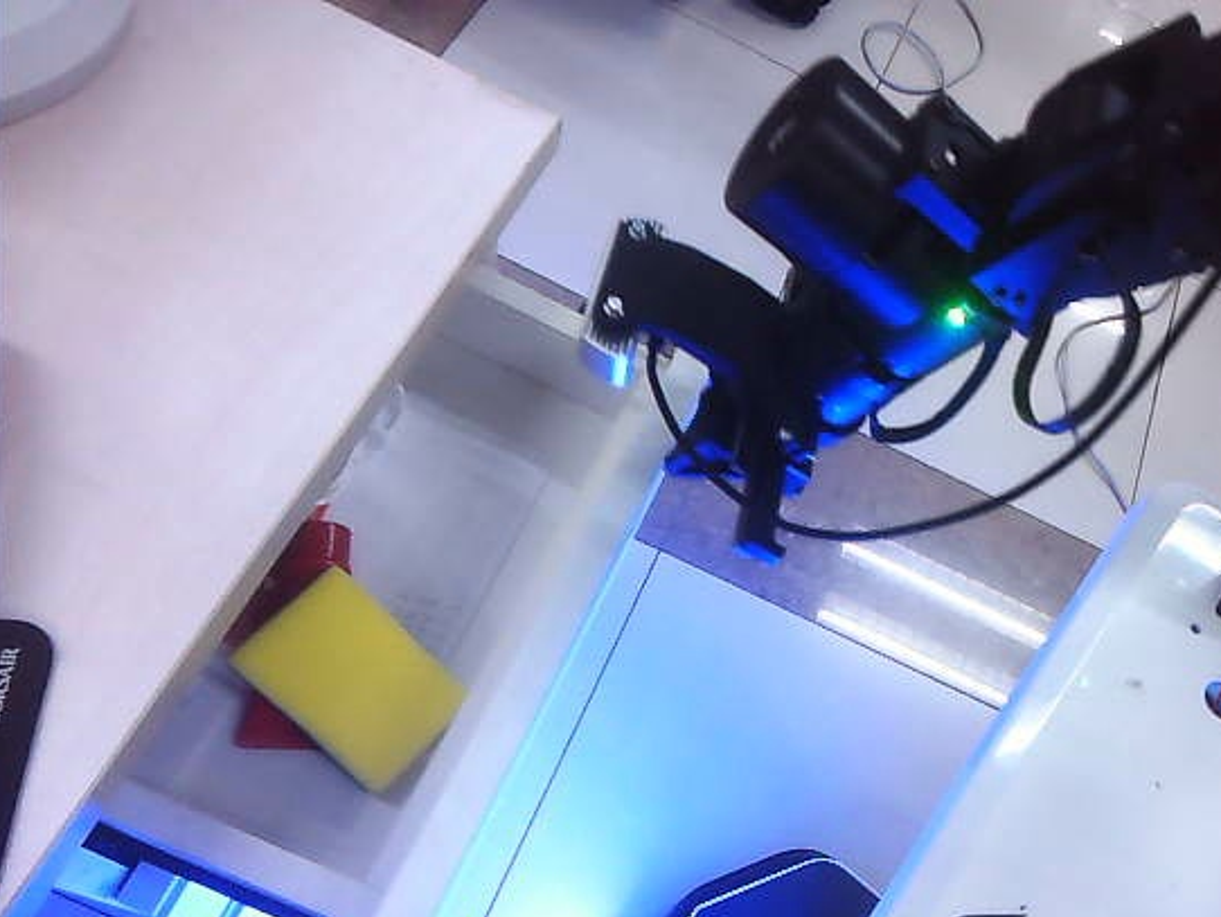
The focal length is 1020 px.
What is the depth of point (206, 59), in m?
0.507
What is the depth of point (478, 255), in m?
0.519
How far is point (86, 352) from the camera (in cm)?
43.2
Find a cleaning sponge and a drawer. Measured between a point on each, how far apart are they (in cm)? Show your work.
Cleaning sponge: pixel (336, 663), depth ≈ 51.4 cm
Drawer: pixel (492, 496), depth ≈ 63.1 cm
Difference across the image ≈ 10.2 cm
Depth difference = 63.1 − 51.4 = 11.7 cm
Distance = √(difference across the image² + depth difference²) = √(10.2² + 11.7²) = 15.5 cm
